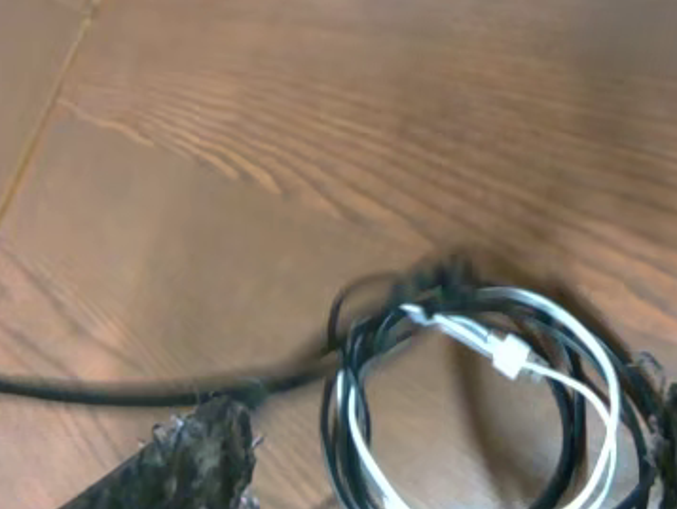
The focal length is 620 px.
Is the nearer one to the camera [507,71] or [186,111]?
[507,71]

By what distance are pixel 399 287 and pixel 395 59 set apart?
0.173 metres

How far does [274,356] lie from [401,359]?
11.4 cm

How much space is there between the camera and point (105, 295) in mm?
638

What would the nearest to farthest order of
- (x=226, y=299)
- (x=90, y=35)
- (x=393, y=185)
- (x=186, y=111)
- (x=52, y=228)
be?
(x=393, y=185) → (x=226, y=299) → (x=186, y=111) → (x=52, y=228) → (x=90, y=35)

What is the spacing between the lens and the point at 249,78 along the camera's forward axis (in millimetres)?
570

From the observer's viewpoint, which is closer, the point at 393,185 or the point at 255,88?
the point at 393,185

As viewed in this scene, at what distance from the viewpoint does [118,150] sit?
27.65 inches

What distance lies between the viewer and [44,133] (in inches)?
33.79

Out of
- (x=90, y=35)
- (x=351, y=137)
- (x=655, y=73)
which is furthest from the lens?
(x=90, y=35)

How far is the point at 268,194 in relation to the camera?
1.667ft

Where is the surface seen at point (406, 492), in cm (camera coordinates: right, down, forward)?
(4.0, 13.5, 35.3)

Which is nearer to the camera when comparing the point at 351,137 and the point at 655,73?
the point at 655,73

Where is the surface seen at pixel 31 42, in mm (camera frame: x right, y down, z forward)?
(-384, -269, 834)

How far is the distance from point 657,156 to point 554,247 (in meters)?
0.072

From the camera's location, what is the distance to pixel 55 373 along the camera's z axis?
66.4 centimetres

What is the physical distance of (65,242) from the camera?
730mm

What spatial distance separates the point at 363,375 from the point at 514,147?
0.170 meters

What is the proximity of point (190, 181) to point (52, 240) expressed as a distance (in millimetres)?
252

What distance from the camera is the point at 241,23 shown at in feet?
1.984

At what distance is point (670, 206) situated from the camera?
286 mm

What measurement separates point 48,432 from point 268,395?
30.7 cm

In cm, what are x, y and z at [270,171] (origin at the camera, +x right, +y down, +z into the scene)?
(-5.4, -6.7, 51.4)
